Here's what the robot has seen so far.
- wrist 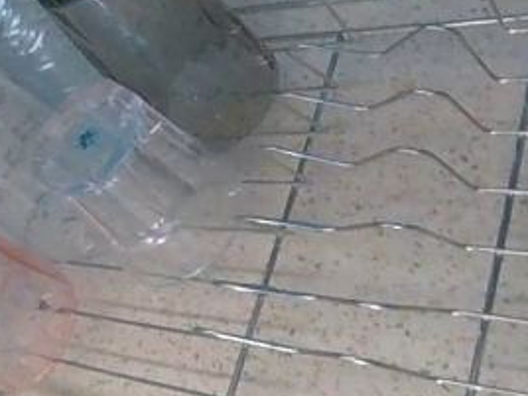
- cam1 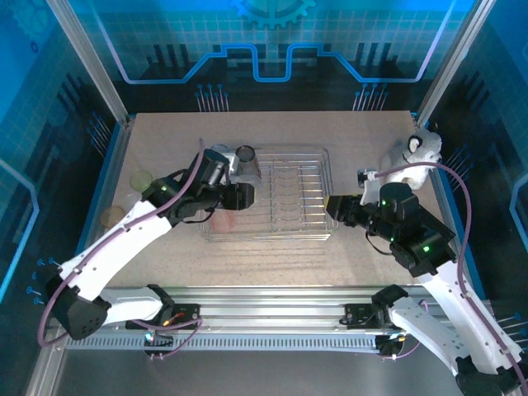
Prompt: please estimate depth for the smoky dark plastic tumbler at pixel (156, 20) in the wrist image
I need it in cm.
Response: 37.9

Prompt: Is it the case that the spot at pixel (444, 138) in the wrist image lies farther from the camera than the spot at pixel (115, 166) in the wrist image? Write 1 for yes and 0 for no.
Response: 1

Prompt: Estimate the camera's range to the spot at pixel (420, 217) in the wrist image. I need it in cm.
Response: 40.3

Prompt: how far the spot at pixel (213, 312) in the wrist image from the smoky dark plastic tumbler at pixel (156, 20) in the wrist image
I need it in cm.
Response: 16.3

